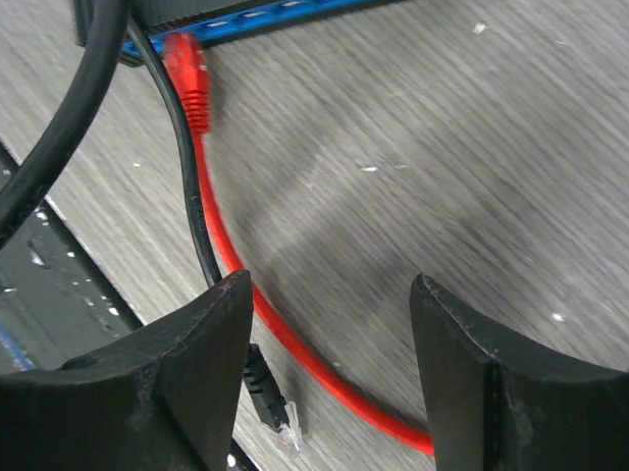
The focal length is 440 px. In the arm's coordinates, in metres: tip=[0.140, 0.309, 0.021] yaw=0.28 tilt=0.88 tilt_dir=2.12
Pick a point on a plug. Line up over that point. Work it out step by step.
Plug: at (185, 72)
Spot straight below the gripper: (340, 280)
Error right in the picture ≈ -0.051 m
Error up in the picture ≈ 0.074 m
Picture right, in the arm's axes = (cos(yaw), sin(yaw)) = (cos(0.28), sin(0.28)) = (0.961, 0.276)
Picture up, in the arm's axes = (-sin(yaw), cos(yaw)) = (-0.276, 0.961)
Move = error right × picture right + error up × picture up = -0.051 × (0.961, 0.276) + 0.074 × (-0.276, 0.961) = (-0.069, 0.057) m
Target = tip + move = (0.140, 0.309) + (-0.069, 0.057) = (0.071, 0.366) m
Length of the move = √((-0.069)² + 0.057²) = 0.089 m
Lined up before the move (within 0.02 m)? 0.089 ≥ 0.02, so no
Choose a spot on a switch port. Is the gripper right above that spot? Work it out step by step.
Switch port: at (214, 29)
Spot straight below the gripper: (340, 280)
Error right in the picture ≈ -0.042 m
Error up in the picture ≈ 0.089 m
Picture right, in the arm's axes = (cos(yaw), sin(yaw)) = (cos(0.28), sin(0.28)) = (0.961, 0.276)
Picture up, in the arm's axes = (-sin(yaw), cos(yaw)) = (-0.276, 0.961)
Move = error right × picture right + error up × picture up = -0.042 × (0.961, 0.276) + 0.089 × (-0.276, 0.961) = (-0.065, 0.074) m
Target = tip + move = (0.140, 0.309) + (-0.065, 0.074) = (0.075, 0.383) m
Length of the move = √((-0.065)² + 0.074²) = 0.098 m
Lined up (within 0.02 m)? 0.098 ≥ 0.02, so no
